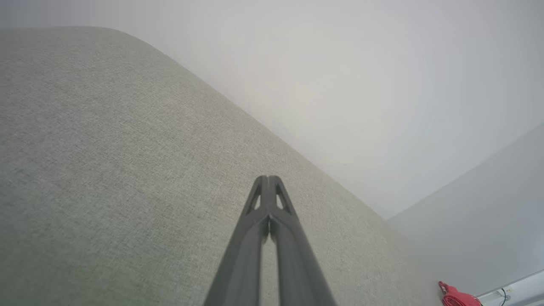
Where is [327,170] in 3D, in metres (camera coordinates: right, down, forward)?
(0.197, 0.088, 0.722)

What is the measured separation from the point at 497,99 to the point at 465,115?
0.085 m

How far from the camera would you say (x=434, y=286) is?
0.459 m

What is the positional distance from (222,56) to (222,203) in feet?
1.562

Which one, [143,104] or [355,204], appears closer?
[143,104]

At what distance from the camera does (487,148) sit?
0.614 meters

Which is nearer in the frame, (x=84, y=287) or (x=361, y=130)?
(x=84, y=287)

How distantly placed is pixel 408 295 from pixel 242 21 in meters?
0.690

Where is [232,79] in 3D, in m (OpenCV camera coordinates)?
(-0.116, -0.196, 0.601)

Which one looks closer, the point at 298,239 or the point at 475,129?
the point at 298,239

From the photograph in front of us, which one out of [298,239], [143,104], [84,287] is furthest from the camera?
[143,104]

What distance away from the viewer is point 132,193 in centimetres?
17.9

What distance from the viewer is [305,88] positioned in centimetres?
59.4

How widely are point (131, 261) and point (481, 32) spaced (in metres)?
0.779

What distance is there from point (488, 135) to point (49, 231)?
3.079 feet

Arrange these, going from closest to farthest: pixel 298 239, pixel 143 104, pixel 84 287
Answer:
pixel 298 239 < pixel 84 287 < pixel 143 104

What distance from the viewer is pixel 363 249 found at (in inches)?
13.42

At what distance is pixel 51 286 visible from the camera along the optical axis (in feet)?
0.376

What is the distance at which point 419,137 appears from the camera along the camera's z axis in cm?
62.6

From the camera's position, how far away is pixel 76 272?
12.6cm

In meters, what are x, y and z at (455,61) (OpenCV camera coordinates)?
(0.472, -0.215, 0.507)

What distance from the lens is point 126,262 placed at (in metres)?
0.145

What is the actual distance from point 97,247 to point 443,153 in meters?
0.844
